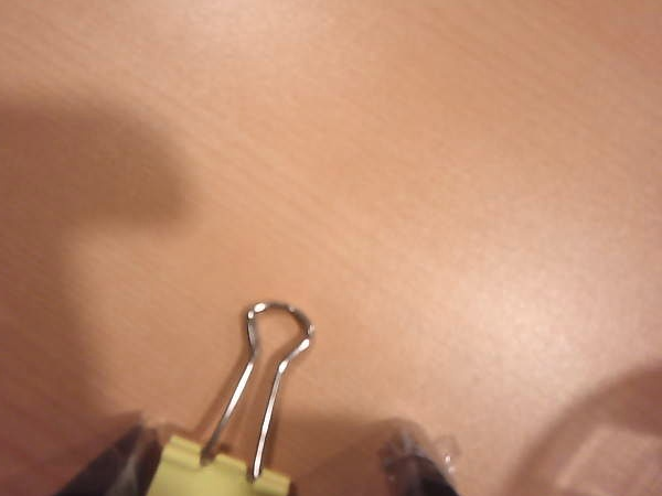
Prompt: Figure out the three-component gripper-frame offset to the loose yellow clip at (226, 483).
Response: 0.8 cm left / 0.5 cm down / 0.4 cm back.

